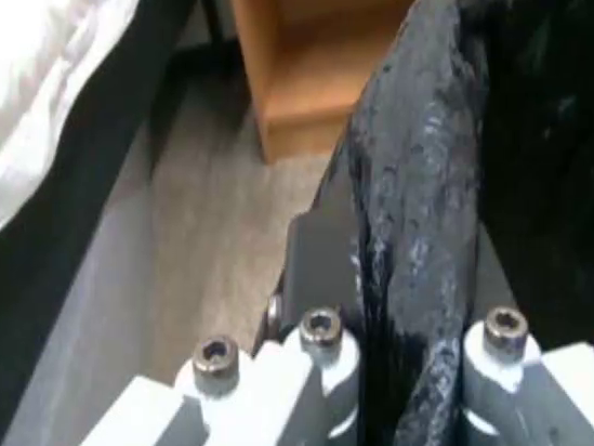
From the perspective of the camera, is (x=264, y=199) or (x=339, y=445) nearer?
(x=339, y=445)

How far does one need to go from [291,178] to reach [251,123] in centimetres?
17.5

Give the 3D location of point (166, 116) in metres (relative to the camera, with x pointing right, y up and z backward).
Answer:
(-0.264, 0.164, -1.094)

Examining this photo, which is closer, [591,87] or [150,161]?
[591,87]

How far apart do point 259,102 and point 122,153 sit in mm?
292

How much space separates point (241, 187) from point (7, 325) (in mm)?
513

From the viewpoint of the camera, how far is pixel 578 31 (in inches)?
6.47

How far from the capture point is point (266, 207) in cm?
84.2

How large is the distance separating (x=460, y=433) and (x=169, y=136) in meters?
0.996

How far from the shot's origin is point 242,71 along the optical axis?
1150 millimetres

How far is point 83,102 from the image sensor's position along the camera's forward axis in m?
0.515

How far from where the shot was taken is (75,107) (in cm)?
49.6

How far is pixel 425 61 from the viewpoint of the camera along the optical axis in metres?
0.126

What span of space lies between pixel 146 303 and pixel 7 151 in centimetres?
40.5

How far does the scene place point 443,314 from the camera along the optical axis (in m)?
0.100

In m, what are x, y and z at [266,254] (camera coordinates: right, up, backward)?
(-0.042, -0.034, -0.773)

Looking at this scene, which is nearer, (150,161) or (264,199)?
(264,199)

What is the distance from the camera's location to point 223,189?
2.946 ft

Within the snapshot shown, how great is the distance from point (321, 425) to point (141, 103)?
63.0 cm

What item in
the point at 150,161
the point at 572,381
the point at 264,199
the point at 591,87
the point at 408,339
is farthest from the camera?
the point at 150,161

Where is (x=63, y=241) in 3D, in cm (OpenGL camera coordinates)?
(-20.8, -1.2, -48.6)

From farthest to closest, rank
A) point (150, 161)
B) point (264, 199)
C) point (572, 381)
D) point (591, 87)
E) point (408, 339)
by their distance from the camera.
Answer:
point (150, 161), point (264, 199), point (591, 87), point (408, 339), point (572, 381)

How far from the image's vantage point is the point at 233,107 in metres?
1.065
